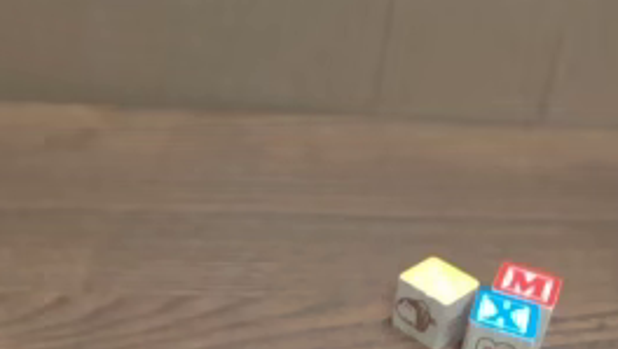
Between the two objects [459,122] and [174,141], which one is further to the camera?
[459,122]

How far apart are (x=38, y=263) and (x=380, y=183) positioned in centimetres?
23.8

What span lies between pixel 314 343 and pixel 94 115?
0.988ft

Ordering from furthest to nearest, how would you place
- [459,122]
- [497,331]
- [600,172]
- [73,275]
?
1. [459,122]
2. [600,172]
3. [73,275]
4. [497,331]

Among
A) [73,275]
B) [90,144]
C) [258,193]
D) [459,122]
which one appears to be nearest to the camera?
[73,275]

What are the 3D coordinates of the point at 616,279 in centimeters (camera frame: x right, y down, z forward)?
(18.2, 6.3, 45.7)

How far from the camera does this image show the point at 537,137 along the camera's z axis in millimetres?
637

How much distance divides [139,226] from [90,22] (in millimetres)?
215

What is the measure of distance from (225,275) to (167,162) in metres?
0.141

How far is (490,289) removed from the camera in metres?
0.378

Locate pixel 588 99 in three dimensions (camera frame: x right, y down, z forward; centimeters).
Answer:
(23.7, -6.3, 66.3)

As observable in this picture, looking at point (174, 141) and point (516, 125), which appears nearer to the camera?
point (174, 141)

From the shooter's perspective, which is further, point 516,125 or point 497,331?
point 516,125

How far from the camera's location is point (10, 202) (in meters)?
0.460

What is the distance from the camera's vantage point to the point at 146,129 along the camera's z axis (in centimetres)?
57.4

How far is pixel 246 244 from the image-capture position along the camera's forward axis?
44.8 centimetres

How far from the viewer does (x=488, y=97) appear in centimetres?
65.2

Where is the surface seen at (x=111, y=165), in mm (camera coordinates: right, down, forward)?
(-137, -6, 518)

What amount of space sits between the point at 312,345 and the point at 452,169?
0.773 ft

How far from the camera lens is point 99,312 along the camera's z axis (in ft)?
1.237

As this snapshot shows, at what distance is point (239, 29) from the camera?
0.604 meters

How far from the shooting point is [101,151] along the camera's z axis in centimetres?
53.5

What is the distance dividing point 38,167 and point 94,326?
0.177m
